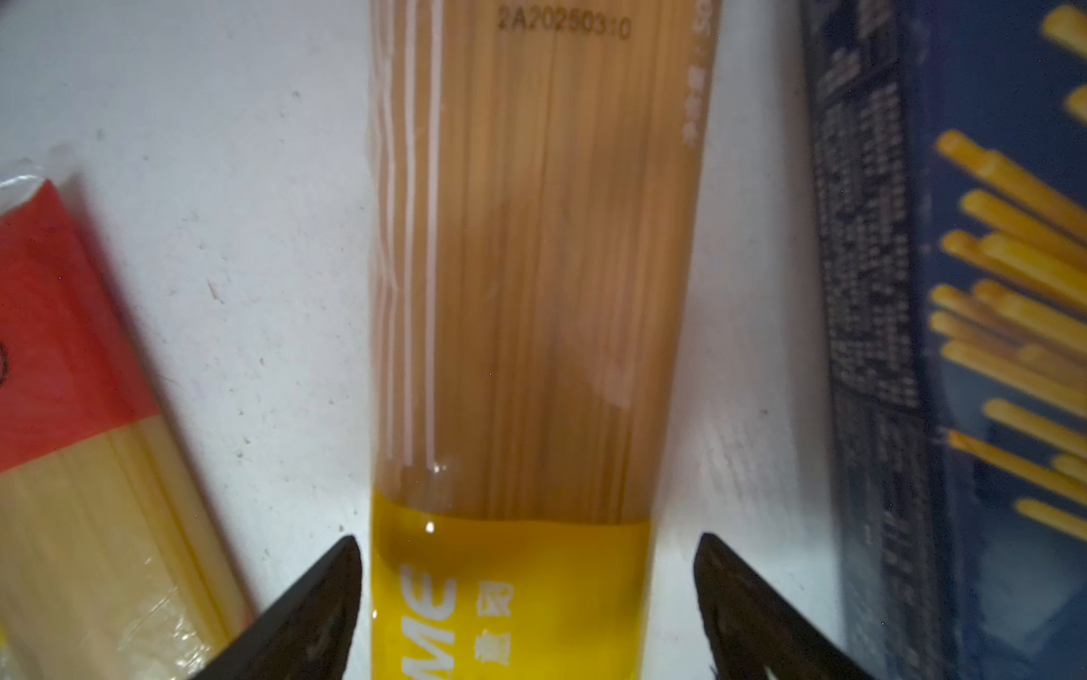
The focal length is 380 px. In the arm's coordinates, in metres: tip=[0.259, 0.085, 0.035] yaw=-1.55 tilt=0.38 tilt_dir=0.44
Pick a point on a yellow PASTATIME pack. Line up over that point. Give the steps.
Yellow PASTATIME pack: at (496, 598)
Where the gripper would land: (529, 556)
Gap right in the image ≈ -0.005 m
Gap up in the image ≈ -0.001 m
Image right, in the arm's axes = (cos(yaw), sin(yaw)) = (cos(-1.55), sin(-1.55)) = (0.021, -1.000)
Image up, in the arm's axes = (-sin(yaw), cos(yaw)) = (1.000, 0.021)
Move = gap right * image right + gap up * image up = -0.005 * (0.021, -1.000) + (-0.001) * (1.000, 0.021) = (-0.001, 0.005) m
Goal = tip + move = (0.259, 0.085) + (-0.001, 0.005) = (0.258, 0.090) m
Length of the move = sqrt((-0.001)^2 + 0.005^2) = 0.005 m
Lined up before the move (within 0.02 m)? 0.005 < 0.02, so yes
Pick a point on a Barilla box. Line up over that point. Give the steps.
Barilla box: at (949, 90)
Where the gripper would land: (529, 556)
Gap right in the image ≈ 0.072 m
Gap up in the image ≈ 0.093 m
Image right, in the arm's axes = (cos(yaw), sin(yaw)) = (cos(-1.55), sin(-1.55)) = (0.021, -1.000)
Image up, in the arm's axes = (-sin(yaw), cos(yaw)) = (1.000, 0.021)
Move = gap right * image right + gap up * image up = 0.072 * (0.021, -1.000) + 0.093 * (1.000, 0.021) = (0.095, -0.070) m
Goal = tip + move = (0.259, 0.085) + (0.095, -0.070) = (0.354, 0.015) m
Length of the move = sqrt(0.095^2 + (-0.070)^2) = 0.118 m
Lined up before the move (within 0.02 m)? 0.118 >= 0.02, so no
